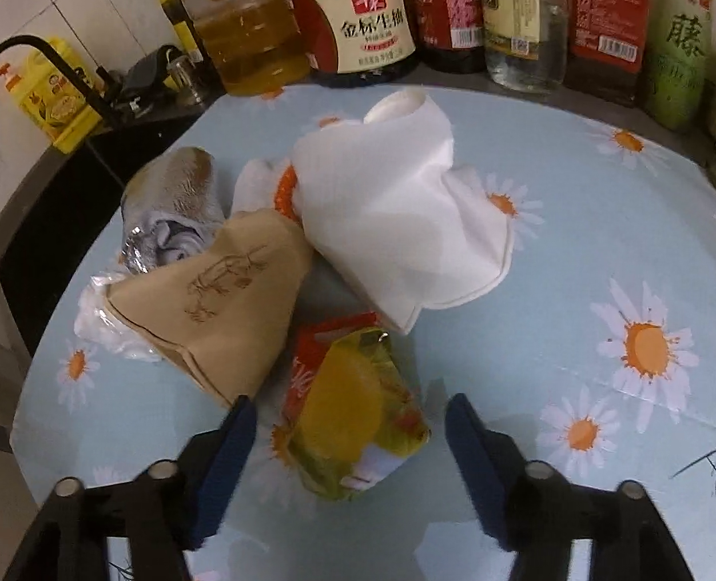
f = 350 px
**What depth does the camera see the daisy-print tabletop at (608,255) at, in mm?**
Roughly 141 mm.

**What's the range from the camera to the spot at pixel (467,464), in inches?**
Roughly 3.4 in.

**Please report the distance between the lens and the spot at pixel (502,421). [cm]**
Roughly 12.0 cm.

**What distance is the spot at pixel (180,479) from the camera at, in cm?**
Roughly 6.6 cm.

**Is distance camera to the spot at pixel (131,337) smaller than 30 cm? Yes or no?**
Yes.

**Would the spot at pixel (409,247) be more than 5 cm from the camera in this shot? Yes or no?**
Yes.

